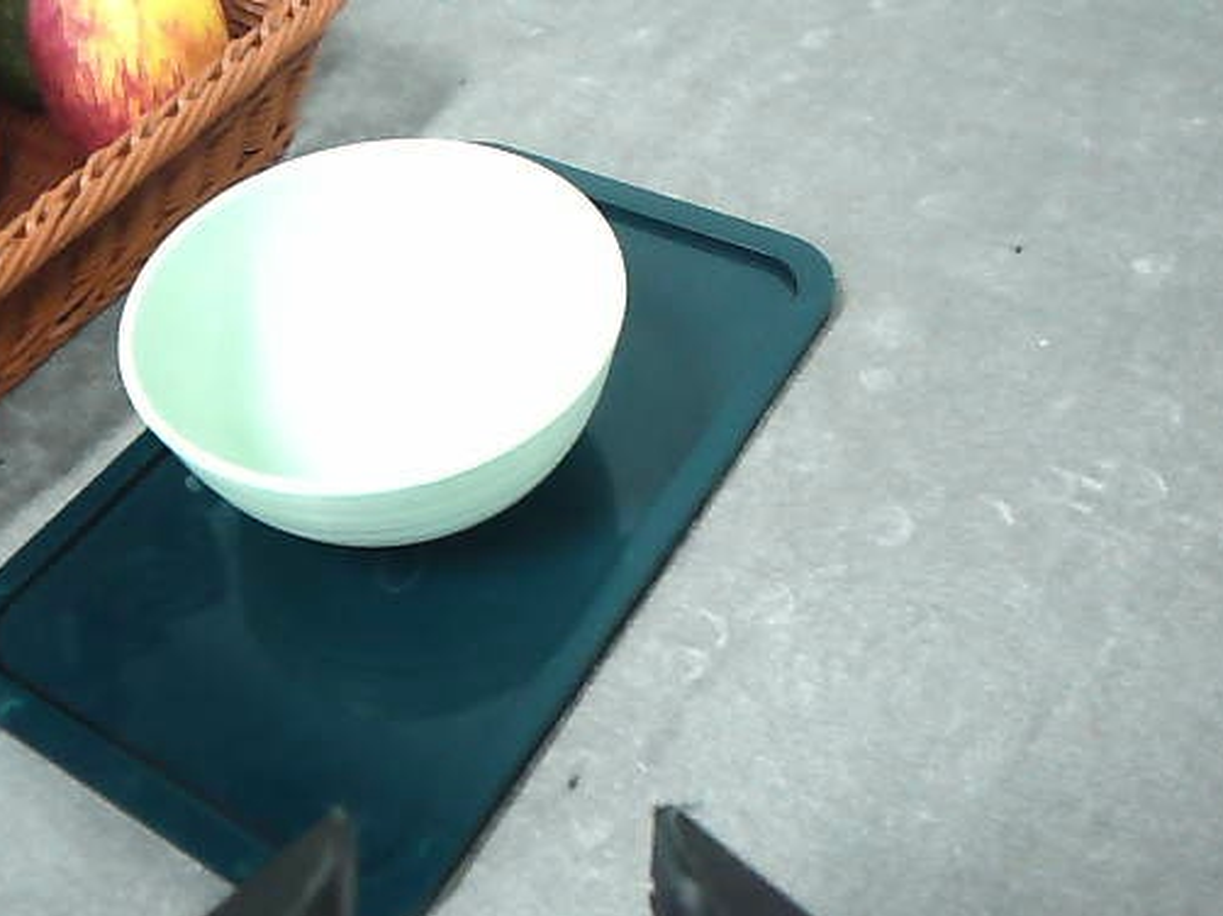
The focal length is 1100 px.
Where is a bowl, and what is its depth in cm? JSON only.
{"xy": [366, 342], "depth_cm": 34.6}
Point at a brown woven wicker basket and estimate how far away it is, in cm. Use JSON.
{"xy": [20, 278], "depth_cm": 32.4}
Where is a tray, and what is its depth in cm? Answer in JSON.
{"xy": [242, 680], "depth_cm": 29.9}
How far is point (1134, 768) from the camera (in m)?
0.267
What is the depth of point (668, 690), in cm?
28.9
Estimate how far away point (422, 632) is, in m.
0.302
